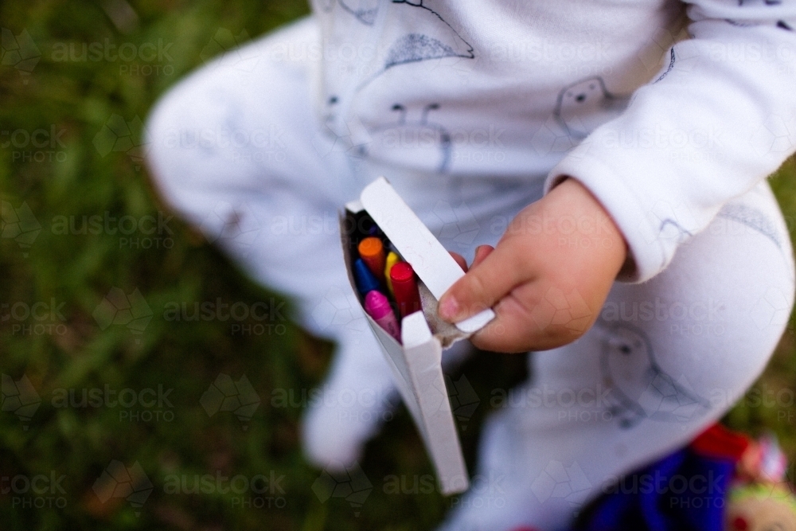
Of the pink crayon at (382,313) and the spot at pixel (594,46), the more remote from the camera is the spot at pixel (594,46).
From where the picture was taken, the white crayon box at (416,325) is about 30.7 cm away.
The distance between the lens and the spot at pixel (493,49) is 36.6 cm.
The depth of the spot at pixel (478,115) is 39.9 cm.
distance from the white crayon box at (416,325) to the pink crayon at (382,313) is roughly 1.6 cm
The camera depth at the spot at pixel (574,437) is 46.3 cm.
